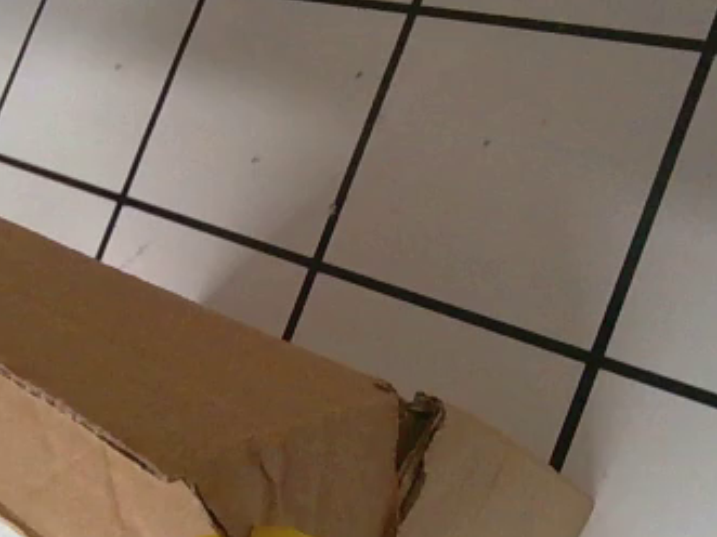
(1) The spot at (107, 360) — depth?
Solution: 0.110 metres
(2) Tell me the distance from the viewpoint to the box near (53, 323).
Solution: 0.119 metres
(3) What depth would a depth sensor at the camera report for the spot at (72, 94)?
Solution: 0.382 metres
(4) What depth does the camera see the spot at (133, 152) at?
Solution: 0.358 metres
